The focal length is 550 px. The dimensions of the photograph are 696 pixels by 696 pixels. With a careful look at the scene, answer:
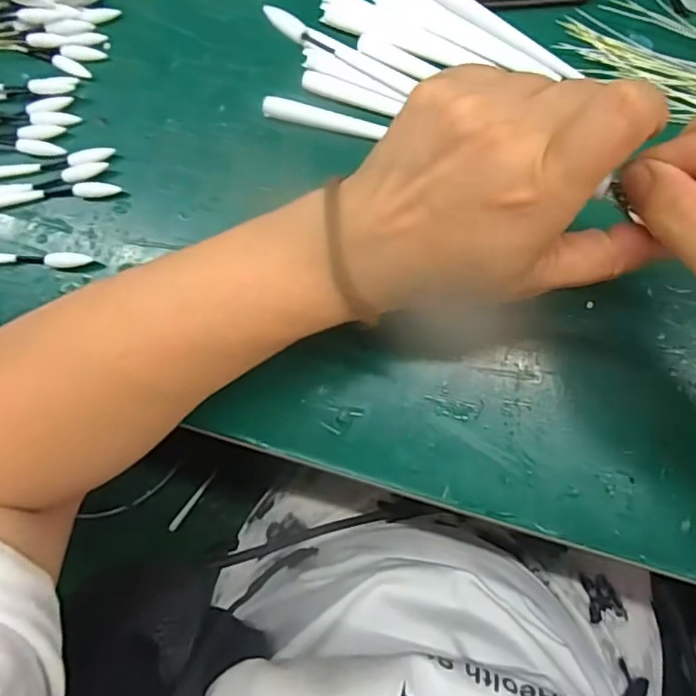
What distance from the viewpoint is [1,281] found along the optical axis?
32.4 cm

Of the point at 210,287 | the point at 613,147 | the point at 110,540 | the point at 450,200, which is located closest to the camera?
the point at 613,147

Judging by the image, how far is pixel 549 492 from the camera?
262mm

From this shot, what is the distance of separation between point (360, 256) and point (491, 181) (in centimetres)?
5.6

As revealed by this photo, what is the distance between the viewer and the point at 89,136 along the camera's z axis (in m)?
0.327

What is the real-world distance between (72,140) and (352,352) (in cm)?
20.5

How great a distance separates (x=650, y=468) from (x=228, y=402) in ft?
0.669

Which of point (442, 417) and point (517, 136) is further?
point (442, 417)

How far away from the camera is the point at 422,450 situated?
0.274 meters

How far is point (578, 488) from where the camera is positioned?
10.24 inches

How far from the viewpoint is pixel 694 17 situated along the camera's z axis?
0.921 ft

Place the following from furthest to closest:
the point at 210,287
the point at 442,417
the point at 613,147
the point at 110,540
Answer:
the point at 110,540
the point at 442,417
the point at 210,287
the point at 613,147

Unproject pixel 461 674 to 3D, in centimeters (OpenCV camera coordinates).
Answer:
(5.9, 15.3, 29.1)

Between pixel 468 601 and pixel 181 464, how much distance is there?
79.3 centimetres

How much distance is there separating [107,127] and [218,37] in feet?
0.275

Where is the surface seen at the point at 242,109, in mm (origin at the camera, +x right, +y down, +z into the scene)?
(-60, -141, 315)

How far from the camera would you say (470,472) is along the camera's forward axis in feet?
0.883

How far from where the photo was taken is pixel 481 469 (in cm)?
26.9

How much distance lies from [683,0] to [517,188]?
0.836ft

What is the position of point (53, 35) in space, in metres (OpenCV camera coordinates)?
(-0.172, -0.188, 0.329)

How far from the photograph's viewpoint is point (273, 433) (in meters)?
0.286

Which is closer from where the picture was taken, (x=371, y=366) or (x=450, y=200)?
(x=450, y=200)
